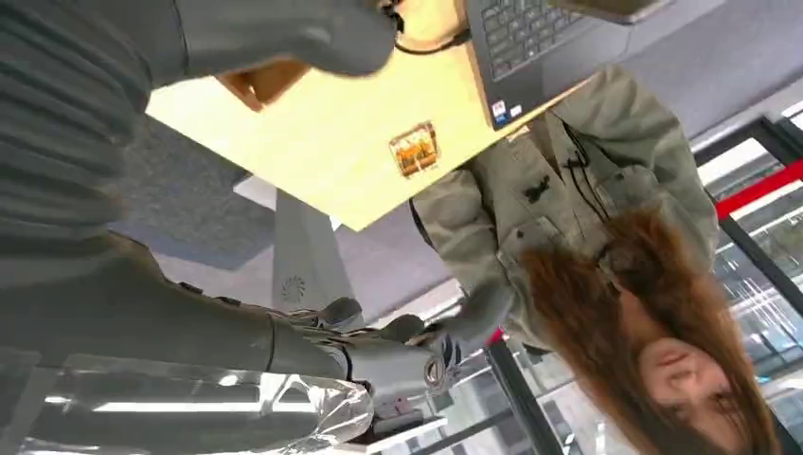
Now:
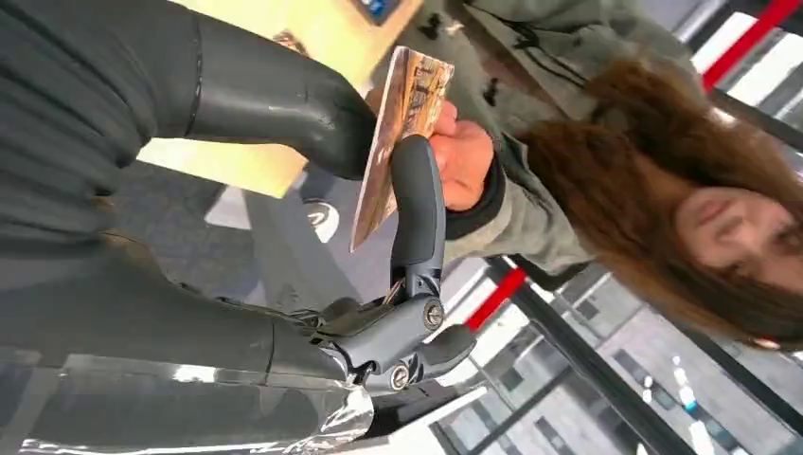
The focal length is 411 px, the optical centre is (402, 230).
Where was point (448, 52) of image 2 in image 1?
[519, 146]
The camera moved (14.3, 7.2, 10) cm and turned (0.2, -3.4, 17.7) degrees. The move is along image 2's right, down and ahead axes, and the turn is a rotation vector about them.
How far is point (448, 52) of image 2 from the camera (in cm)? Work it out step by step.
Match in image 1: (519, 146)
Lens distortion: small
Without the rotation = (519, 146) rotated by (-0.2, 3.4, -17.7) degrees = (514, 110)
Disparity in x = 514 - 448 = 66 px
Pixels from centre = 514 - 402 = 112 px
Depth = (focal length * move right - pixels from centre * move ahead) / disparity = (411 * 14.3 - 112 * 10) / 66 = (5877.3 - 1120) / 66 = 4757.3 / 66 = 72.1 cm
